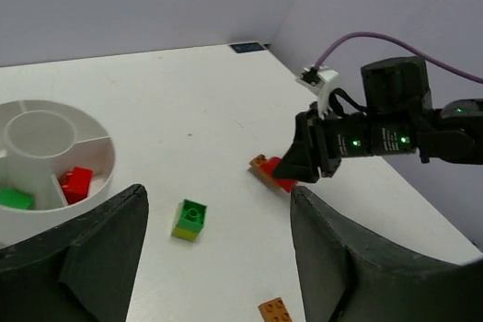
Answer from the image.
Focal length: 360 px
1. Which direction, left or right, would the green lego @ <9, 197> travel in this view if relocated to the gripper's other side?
Right.
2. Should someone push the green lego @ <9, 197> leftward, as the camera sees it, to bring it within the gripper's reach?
No.
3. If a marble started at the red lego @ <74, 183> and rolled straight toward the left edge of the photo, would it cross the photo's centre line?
No.
